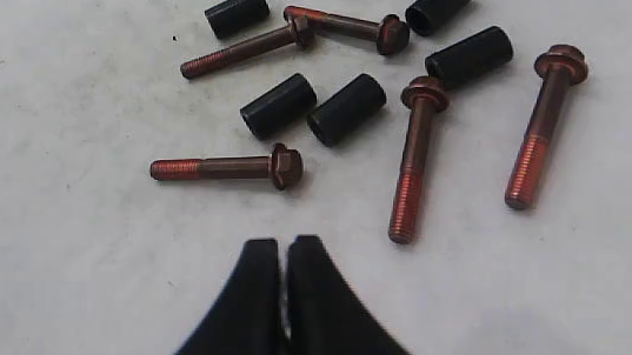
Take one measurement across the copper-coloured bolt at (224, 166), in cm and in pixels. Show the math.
Actual size ≈ 7.1 cm
Edge pixels: (151, 166), (303, 166)
Size in the image = 303 - 151 = 152 px
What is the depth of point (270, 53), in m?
0.304
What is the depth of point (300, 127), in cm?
26.7
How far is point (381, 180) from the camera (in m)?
0.234
